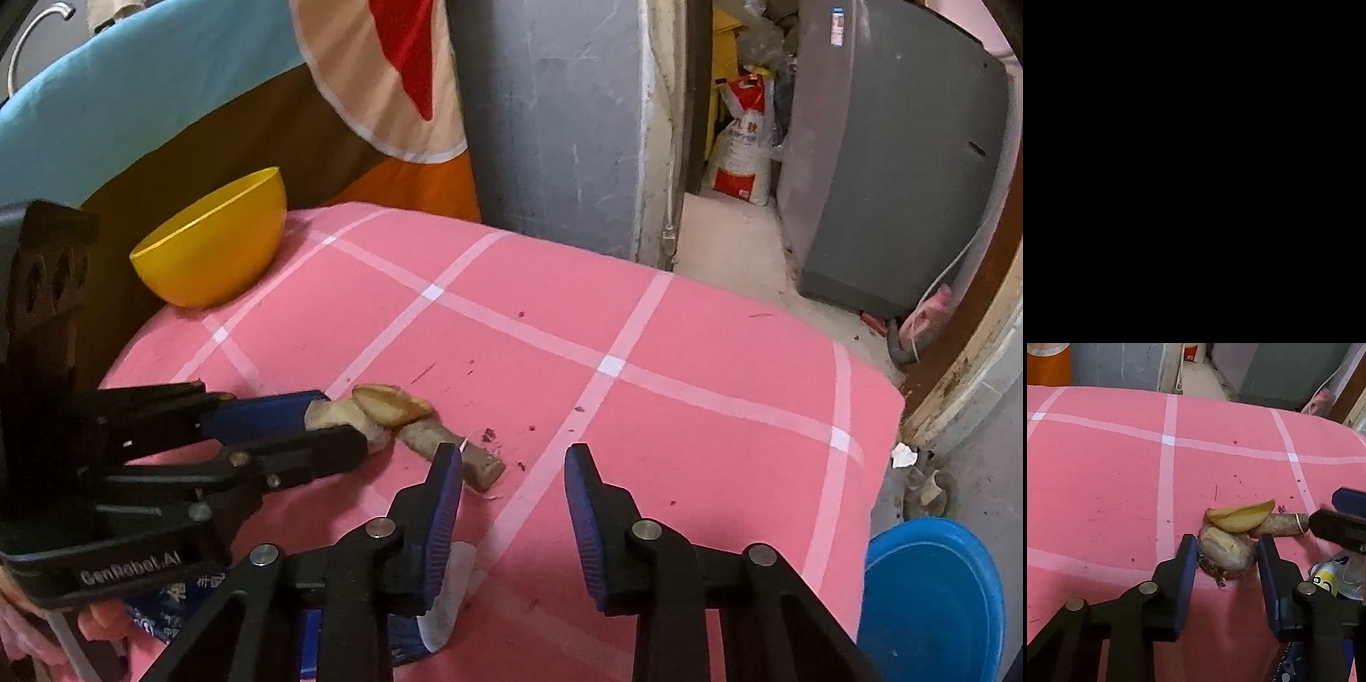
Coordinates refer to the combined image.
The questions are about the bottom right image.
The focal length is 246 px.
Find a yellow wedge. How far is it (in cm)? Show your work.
Pixel: (1240, 517)
Opposite edges: (1211, 522), (1269, 514)
Span in pixels = sqrt((1269 - 1211)^2 + (522 - 514)^2) = 59 px
Physical span ≈ 3.3 cm
Depth = focal length * physical span / span in pixels = 246 * 3.3 / 59 = 13.8 cm
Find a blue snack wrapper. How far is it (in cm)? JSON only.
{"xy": [1334, 573], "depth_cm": 12.8}
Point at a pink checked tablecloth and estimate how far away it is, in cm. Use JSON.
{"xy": [1083, 469], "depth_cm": 13.4}
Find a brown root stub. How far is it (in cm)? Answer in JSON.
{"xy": [1280, 523], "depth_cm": 14.6}
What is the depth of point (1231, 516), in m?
0.130
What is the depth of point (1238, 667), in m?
0.091
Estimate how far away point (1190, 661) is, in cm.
8.9
